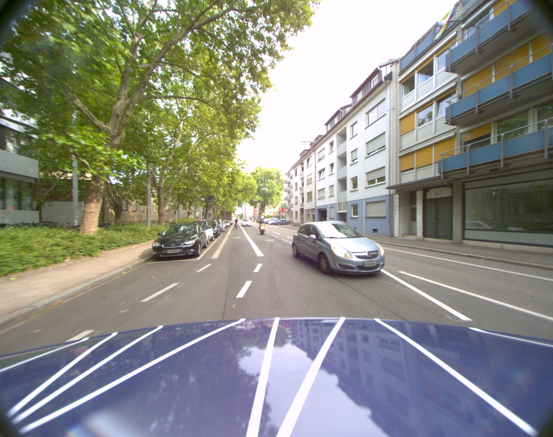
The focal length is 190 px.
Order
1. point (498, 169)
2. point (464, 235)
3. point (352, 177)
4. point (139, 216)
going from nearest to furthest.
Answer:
point (498, 169), point (464, 235), point (352, 177), point (139, 216)

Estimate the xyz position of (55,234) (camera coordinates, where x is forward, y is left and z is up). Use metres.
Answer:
(7.95, 9.09, -0.55)

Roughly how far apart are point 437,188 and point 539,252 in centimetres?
512

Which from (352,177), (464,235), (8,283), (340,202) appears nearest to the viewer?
(8,283)

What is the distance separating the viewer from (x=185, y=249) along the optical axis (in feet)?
24.6

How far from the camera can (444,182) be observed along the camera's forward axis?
1109 centimetres

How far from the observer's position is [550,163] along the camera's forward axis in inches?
266

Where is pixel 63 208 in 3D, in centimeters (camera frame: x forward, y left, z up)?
(2624, 2887, 160)

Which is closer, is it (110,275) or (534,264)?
(110,275)

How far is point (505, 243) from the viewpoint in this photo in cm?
879

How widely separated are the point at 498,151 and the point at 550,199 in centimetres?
867

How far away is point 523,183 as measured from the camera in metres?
8.22

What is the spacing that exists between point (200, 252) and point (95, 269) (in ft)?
11.2

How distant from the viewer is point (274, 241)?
1428cm

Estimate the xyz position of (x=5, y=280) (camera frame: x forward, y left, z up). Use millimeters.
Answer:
(4878, 6829, -1501)

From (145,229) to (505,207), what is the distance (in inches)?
867

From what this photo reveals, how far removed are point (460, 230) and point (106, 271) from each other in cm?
1598

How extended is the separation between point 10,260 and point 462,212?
700 inches

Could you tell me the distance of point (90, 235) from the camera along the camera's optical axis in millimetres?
8388

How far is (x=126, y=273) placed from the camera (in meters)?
6.36

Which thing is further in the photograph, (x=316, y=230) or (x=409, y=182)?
(x=409, y=182)

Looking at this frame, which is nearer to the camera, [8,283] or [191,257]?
[8,283]

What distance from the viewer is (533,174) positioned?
7.93 m
